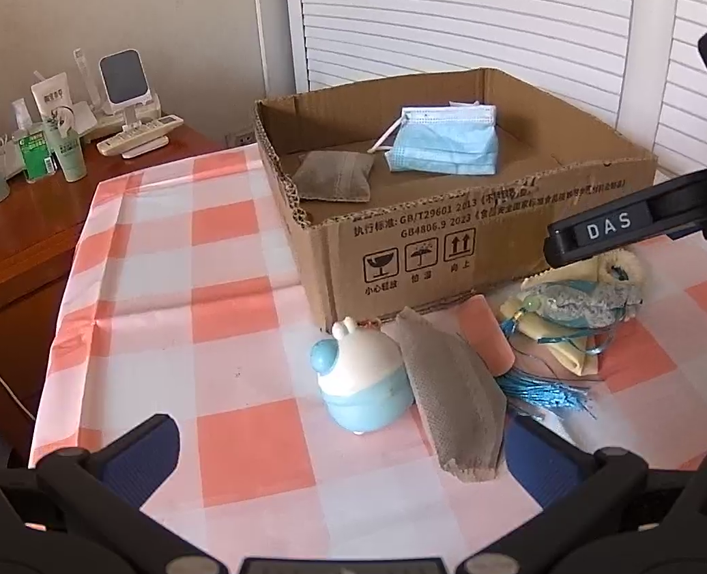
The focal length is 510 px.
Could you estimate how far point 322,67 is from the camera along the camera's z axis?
986 mm

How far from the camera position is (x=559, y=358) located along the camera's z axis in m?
0.27

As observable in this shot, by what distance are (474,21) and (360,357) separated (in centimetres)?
61.8

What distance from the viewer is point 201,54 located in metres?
0.94

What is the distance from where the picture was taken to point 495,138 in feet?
1.27

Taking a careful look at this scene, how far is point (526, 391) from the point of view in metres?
0.25

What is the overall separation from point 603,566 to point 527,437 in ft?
0.22

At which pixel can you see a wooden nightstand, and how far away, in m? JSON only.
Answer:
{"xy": [28, 250], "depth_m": 0.511}

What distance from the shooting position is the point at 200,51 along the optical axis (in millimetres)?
936

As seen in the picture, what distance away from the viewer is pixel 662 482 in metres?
0.08

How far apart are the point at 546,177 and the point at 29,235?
1.879 feet

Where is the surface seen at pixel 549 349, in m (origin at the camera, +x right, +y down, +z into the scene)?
(0.111, 0.035, 0.271)

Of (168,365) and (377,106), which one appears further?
(377,106)

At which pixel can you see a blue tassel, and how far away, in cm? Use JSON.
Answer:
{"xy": [545, 390], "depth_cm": 24.7}

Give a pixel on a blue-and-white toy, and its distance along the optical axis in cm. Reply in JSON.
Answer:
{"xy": [362, 379], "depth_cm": 22.4}

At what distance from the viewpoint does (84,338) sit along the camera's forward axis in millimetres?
304

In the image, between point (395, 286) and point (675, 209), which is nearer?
point (675, 209)

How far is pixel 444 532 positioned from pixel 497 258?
0.553 ft

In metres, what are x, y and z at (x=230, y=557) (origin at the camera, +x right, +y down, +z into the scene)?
(-0.054, 0.119, 0.197)

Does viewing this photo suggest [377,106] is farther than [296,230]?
Yes
